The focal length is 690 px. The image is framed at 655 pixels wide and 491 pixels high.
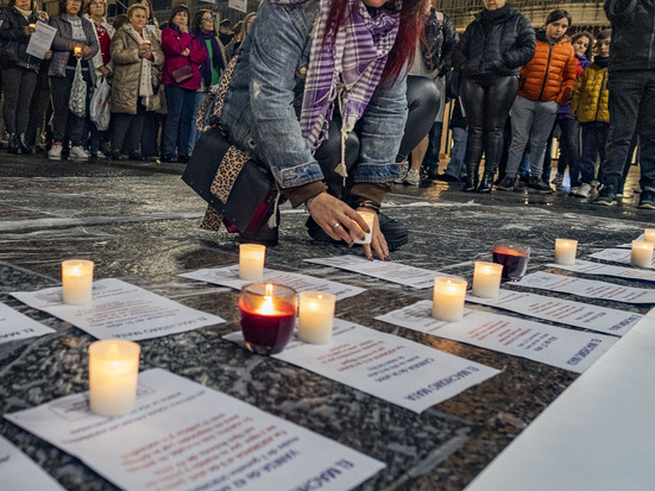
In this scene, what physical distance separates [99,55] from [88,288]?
20.8ft

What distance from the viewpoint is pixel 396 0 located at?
2.51m

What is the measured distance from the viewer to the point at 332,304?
1.40 m

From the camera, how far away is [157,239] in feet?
8.26

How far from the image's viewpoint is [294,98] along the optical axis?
249 centimetres

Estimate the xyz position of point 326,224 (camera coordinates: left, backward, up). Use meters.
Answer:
(0.01, -2.11, 0.07)

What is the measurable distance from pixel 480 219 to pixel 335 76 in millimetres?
1949

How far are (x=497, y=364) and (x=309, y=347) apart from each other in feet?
1.20

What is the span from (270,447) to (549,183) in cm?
702

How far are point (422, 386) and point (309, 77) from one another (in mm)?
1452

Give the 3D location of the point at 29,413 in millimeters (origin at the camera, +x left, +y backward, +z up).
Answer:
(422, -926, -240)

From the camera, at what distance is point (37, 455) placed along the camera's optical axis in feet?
2.71

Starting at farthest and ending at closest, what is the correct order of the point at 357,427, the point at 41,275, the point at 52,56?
1. the point at 52,56
2. the point at 41,275
3. the point at 357,427

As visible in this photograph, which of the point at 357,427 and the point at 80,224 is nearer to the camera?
the point at 357,427

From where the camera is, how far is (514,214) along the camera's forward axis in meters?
4.55

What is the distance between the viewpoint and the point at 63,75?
22.9 feet

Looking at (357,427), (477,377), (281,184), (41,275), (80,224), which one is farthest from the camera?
(80,224)

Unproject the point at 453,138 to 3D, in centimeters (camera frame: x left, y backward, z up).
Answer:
(-141, -849, 127)

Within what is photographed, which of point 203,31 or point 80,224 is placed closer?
point 80,224

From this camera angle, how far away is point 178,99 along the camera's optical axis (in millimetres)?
7724

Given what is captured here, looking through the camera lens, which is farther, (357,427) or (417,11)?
(417,11)

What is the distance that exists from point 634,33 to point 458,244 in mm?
3365

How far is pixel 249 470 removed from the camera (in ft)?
2.79
